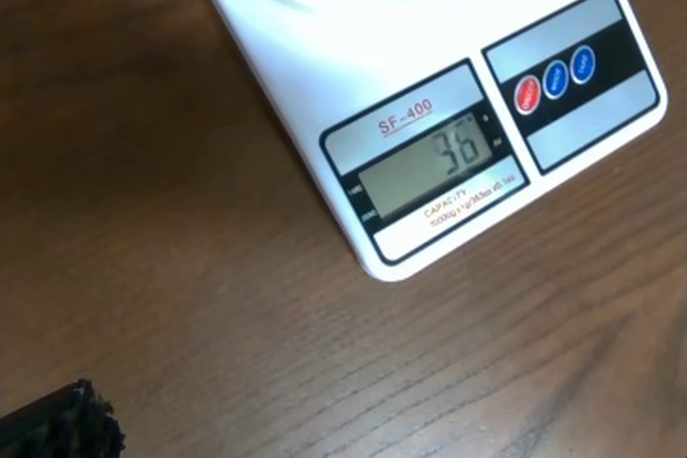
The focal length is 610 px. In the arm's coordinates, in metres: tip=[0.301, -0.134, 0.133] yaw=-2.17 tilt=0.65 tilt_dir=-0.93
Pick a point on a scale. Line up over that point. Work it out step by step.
Scale: pixel (455, 96)
Spot straight below the gripper: (317, 356)
Error right in the image ≈ 0.047 m
Error up in the image ≈ 0.098 m
Image right, in the arm's axes = (cos(yaw), sin(yaw)) = (cos(-2.17), sin(-2.17)) = (-0.564, -0.826)
Image up, in the arm's axes = (-sin(yaw), cos(yaw)) = (0.826, -0.564)
Move = error right * image right + error up * image up = 0.047 * (-0.564, -0.826) + 0.098 * (0.826, -0.564) = (0.054, -0.094) m
Target = tip + move = (0.301, -0.134) + (0.054, -0.094) = (0.355, -0.228) m
Distance to move = sqrt(0.054^2 + (-0.094)^2) = 0.108 m
Lined up before moving (within 0.02 m)? 0.108 >= 0.02, so no
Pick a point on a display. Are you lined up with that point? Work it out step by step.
Display: pixel (447, 154)
Spot straight below the gripper: (317, 356)
Error right in the image ≈ 0.045 m
Error up in the image ≈ 0.076 m
Image right, in the arm's axes = (cos(yaw), sin(yaw)) = (cos(-2.17), sin(-2.17)) = (-0.564, -0.826)
Image up, in the arm's axes = (-sin(yaw), cos(yaw)) = (0.826, -0.564)
Move = error right * image right + error up * image up = 0.045 * (-0.564, -0.826) + 0.076 * (0.826, -0.564) = (0.037, -0.080) m
Target = tip + move = (0.301, -0.134) + (0.037, -0.080) = (0.338, -0.214) m
Distance to move = sqrt(0.037^2 + (-0.080)^2) = 0.088 m
Lined up (within 0.02 m)? 0.088 >= 0.02, so no
